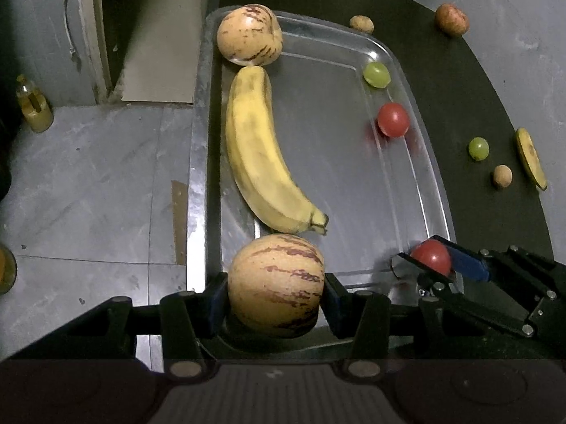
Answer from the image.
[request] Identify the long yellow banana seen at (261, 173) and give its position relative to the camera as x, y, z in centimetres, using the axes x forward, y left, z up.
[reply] (16.9, 0.7, 1.9)
